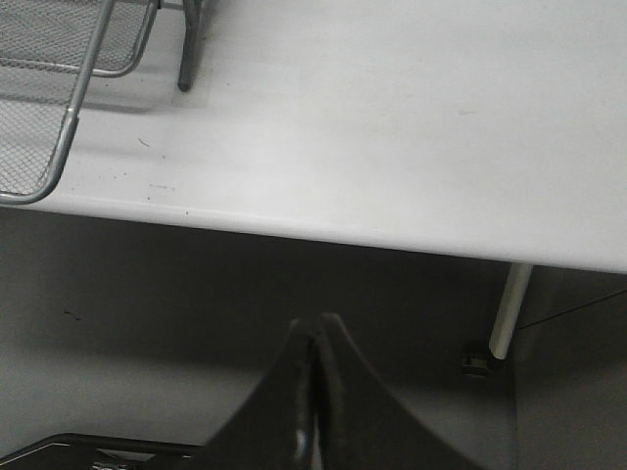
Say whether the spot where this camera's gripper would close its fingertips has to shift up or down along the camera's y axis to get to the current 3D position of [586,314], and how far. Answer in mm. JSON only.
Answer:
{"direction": "down", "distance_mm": 97}

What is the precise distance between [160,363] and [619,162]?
918 millimetres

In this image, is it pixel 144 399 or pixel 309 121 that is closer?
pixel 309 121

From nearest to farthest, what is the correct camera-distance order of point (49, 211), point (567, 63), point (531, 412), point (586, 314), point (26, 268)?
point (49, 211) < point (567, 63) < point (586, 314) < point (531, 412) < point (26, 268)

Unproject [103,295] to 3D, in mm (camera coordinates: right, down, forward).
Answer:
(-459, 158, 1075)

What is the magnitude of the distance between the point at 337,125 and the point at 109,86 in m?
0.195

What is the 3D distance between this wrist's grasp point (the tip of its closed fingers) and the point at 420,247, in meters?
0.275

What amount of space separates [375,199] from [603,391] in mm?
475

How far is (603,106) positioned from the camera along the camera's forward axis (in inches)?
16.81

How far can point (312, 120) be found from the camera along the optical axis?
1.335ft

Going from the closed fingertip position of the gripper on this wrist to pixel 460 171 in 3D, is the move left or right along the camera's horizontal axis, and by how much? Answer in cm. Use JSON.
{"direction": "right", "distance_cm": 12.0}

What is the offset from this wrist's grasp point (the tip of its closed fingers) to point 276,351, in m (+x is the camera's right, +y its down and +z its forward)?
(-0.076, 0.244, 0.931)

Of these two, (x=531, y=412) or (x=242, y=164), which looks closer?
(x=242, y=164)

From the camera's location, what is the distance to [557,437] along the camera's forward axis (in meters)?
0.749

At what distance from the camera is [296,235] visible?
14.82 inches

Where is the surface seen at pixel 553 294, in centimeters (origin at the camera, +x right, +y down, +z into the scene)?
(40.3, 11.7, 80.9)

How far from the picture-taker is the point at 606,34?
1.501 feet

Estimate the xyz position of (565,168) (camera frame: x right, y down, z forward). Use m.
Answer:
(0.210, -0.045, 0.401)

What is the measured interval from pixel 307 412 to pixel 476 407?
1.054 m

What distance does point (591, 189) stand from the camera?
1.298 feet

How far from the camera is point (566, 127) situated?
1.365 feet

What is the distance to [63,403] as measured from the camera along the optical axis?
39.33 inches

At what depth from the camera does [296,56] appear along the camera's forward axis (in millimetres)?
431

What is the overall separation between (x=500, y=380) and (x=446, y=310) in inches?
6.91

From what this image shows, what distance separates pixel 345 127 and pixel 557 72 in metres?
0.203

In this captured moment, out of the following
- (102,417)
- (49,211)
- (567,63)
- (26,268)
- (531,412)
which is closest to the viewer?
(49,211)

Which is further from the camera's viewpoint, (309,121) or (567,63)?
(567,63)
